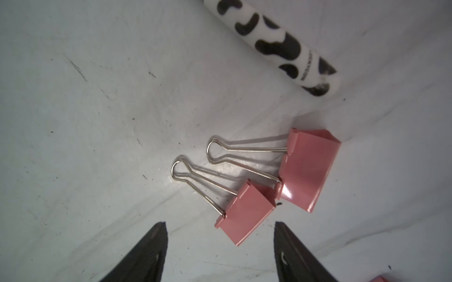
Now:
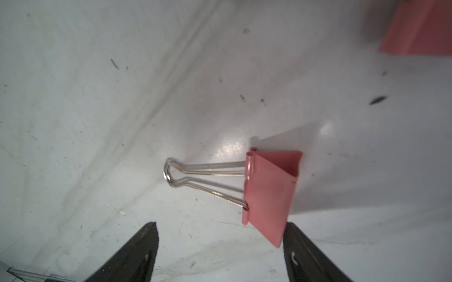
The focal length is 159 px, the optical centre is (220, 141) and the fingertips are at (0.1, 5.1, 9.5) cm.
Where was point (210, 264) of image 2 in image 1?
out of view
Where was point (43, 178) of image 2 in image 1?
[61, 233]
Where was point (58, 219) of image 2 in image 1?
[60, 266]
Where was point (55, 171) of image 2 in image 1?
[76, 229]
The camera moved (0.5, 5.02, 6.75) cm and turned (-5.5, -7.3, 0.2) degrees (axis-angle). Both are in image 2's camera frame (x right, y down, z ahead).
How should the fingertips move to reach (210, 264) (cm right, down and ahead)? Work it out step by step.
Match in image 1: out of view, so can't triangulate
Estimated depth ≈ 15.4 cm
Right of the camera ≈ -1.0 cm
Down from the camera ≈ 11.2 cm
From the fingertips = (right, down, depth) - fingertips = (-1.0, 11.2, 15.4) - (0.1, 5.1, 9.5) = (-1.1, 6.1, 5.9) cm
Is that point where the fingertips would close? no
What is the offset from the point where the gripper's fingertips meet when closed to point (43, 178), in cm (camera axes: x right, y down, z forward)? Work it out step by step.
Match in image 1: (61, 233)
Lens distortion: small
Corrected for the turn = (61, 233) rotated by (5.5, 7.3, -0.2) degrees = (103, 206)
Parallax in x = 103 - 43 = 60 px
Pixels from centre = 103 - 220 = -117 px
Depth = (focal length × move right - pixels from centre × move ahead) / parallax = (159 × 0.5 - (-117) × 6.75) / 60 = (79.5 - (-789.75)) / 60 = 869.25 / 60 = 14.5 cm
Right of the camera ≈ -16.3 cm
Down from the camera ≈ 3.2 cm
From the fingertips = (right, down, depth) - fingertips = (-16.3, 3.2, 14.5) - (0.1, 5.1, 9.5) = (-16.4, -1.9, 5.0) cm
Is that point where the fingertips would close? no
